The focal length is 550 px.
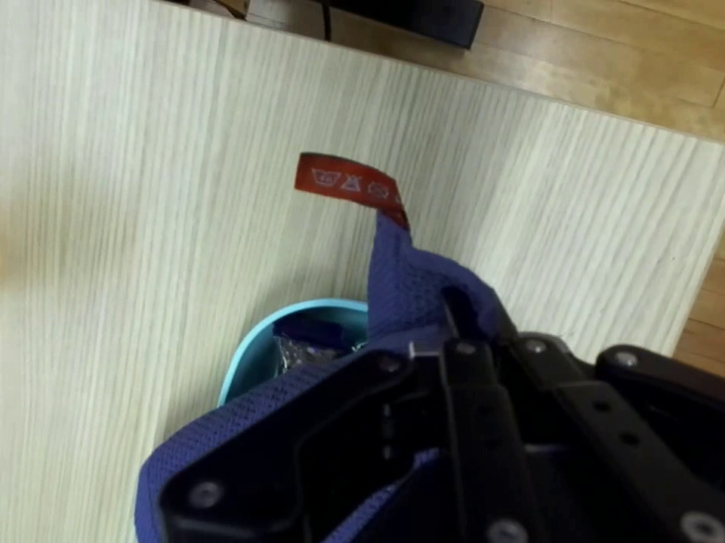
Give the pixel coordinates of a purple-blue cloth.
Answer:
[402,294]

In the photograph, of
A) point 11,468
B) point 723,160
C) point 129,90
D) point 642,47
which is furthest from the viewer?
point 642,47

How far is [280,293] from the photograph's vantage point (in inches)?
12.92

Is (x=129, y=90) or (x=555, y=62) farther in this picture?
(x=555, y=62)

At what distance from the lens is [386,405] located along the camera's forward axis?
4.47 inches

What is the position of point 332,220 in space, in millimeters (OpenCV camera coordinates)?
(-17, -29, 313)

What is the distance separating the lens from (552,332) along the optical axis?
1.017ft

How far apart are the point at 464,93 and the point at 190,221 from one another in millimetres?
171

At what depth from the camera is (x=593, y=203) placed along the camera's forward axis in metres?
0.29

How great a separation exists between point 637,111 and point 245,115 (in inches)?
32.79

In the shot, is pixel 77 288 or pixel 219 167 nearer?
pixel 219 167

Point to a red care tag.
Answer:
(348, 181)

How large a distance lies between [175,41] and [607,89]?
82.7 centimetres

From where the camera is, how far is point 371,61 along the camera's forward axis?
0.950 ft

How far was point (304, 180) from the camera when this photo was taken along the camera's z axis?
0.994ft

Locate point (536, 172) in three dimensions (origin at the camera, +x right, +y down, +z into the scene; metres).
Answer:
(0.093, -0.053, 0.292)

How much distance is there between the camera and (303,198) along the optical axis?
1.025ft

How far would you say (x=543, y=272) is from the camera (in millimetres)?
304

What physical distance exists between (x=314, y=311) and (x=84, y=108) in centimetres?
17.7
